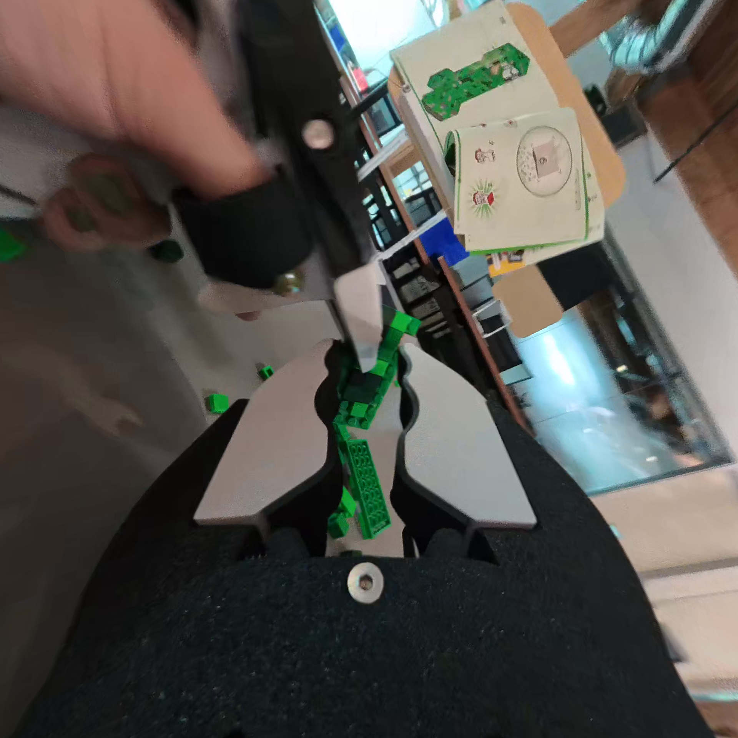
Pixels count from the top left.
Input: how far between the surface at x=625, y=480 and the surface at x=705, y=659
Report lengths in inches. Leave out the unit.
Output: 75.6
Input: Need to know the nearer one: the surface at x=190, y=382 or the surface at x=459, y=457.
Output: surface at x=459, y=457
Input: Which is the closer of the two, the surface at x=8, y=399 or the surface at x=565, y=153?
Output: surface at x=8, y=399
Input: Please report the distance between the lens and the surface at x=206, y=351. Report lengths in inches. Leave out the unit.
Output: 6.0
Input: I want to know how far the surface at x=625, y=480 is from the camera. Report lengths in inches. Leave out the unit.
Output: 132.9
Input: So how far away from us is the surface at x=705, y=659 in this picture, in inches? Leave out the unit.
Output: 126.1
